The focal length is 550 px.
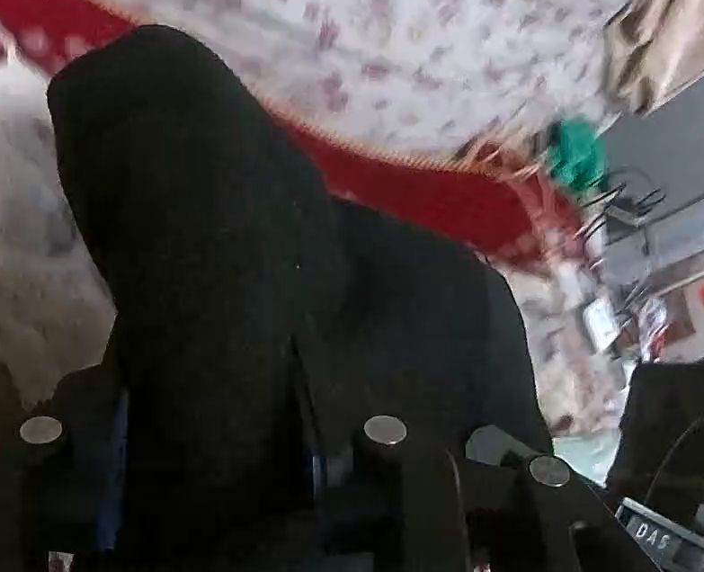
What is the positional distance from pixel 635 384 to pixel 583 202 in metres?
0.578

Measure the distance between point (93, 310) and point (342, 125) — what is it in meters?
0.378

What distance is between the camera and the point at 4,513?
0.058 meters

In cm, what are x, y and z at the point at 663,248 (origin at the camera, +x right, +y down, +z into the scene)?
(84.2, -5.9, 130.9)

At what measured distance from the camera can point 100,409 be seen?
0.085 meters

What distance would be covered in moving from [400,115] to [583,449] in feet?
1.285

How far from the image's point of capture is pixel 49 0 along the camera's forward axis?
26.5 cm

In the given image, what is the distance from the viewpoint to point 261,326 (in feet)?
0.341

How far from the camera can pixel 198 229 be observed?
10.4 centimetres

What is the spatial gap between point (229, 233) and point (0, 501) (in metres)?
0.066

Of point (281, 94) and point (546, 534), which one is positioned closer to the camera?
point (546, 534)

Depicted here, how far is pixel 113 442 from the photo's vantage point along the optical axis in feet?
0.261

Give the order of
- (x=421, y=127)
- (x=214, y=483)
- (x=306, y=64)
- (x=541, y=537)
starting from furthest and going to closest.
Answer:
(x=421, y=127), (x=306, y=64), (x=214, y=483), (x=541, y=537)

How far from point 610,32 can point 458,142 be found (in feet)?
1.126

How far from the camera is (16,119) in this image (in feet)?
0.685

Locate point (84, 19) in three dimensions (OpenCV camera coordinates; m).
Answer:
(-0.162, -0.166, 0.286)

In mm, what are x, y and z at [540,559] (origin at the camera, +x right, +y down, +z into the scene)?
(28, 38, 67)

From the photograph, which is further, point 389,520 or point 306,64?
point 306,64

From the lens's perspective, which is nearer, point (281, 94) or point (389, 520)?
point (389, 520)

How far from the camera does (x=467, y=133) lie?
640 millimetres

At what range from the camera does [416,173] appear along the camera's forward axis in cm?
60.7

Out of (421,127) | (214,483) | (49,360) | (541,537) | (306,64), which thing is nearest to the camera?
(541,537)

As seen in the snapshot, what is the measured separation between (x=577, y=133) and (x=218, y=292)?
0.813m
